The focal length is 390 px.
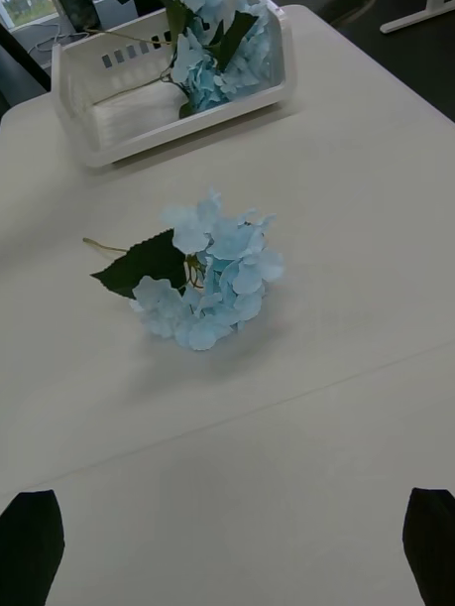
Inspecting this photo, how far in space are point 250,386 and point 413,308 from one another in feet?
0.59

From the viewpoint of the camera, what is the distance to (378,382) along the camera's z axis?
35.0cm

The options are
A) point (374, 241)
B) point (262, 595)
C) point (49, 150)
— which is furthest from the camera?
point (49, 150)

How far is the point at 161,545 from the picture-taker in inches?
12.20

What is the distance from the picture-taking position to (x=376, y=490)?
30.1cm

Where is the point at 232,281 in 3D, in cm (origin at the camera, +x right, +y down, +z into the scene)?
(0.5, -2.0, 36.1)

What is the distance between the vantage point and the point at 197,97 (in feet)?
2.17

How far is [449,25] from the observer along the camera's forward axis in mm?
2202

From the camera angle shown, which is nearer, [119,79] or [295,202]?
[295,202]

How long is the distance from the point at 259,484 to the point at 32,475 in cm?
22.0

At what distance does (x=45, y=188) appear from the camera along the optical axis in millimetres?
664

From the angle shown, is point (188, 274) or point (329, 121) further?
point (329, 121)

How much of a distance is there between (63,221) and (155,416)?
1.209ft

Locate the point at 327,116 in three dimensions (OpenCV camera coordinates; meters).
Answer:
(0.156, -0.290, 0.608)

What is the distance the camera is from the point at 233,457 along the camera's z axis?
0.34m

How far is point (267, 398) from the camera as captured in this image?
36.4 cm

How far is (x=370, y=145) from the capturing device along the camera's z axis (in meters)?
0.55

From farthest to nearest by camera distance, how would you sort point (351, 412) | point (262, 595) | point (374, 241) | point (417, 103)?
1. point (417, 103)
2. point (374, 241)
3. point (351, 412)
4. point (262, 595)

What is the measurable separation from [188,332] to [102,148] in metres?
0.45

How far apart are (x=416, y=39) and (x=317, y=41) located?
6.398ft

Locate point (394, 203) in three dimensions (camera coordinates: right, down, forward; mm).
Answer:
(201, -120, 472)

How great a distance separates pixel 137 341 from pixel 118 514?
17.4 cm

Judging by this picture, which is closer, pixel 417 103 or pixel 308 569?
pixel 308 569
